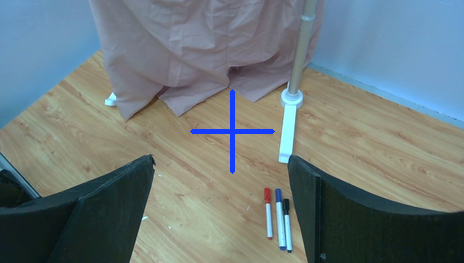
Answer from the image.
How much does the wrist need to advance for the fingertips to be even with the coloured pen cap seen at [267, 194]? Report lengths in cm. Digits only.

14.5

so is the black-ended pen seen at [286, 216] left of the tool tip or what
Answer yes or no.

no

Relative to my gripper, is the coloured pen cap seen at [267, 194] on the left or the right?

right

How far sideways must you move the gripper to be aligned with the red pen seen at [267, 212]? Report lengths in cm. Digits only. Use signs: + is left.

-8.5

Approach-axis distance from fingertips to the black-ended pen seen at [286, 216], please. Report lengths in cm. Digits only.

9.9

